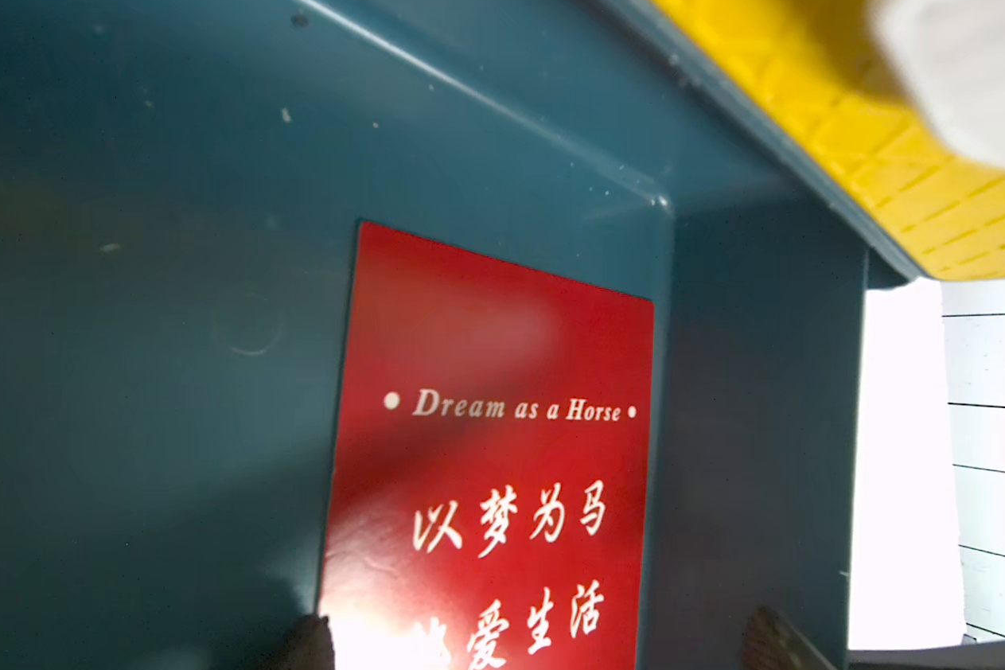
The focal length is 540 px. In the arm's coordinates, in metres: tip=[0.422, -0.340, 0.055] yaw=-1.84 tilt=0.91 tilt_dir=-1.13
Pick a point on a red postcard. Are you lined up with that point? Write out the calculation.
Red postcard: pixel (496, 387)
Going straight down, the gripper lands at: (434, 585)
Error right in the image ≈ 0.016 m
Error up in the image ≈ 0.039 m
Image right, in the arm's axes = (cos(yaw), sin(yaw)) = (cos(-1.84), sin(-1.84)) = (-0.266, -0.964)
Image up, in the arm's axes = (-sin(yaw), cos(yaw)) = (0.964, -0.266)
Move = error right × image right + error up × image up = 0.016 × (-0.266, -0.964) + 0.039 × (0.964, -0.266) = (0.033, -0.026) m
New position = tip + move = (0.422, -0.340) + (0.033, -0.026) = (0.455, -0.366) m
Distance to move = √(0.033² + (-0.026)²) = 0.042 m
Lined up (within 0.02 m)? 0.042 ≥ 0.02, so no
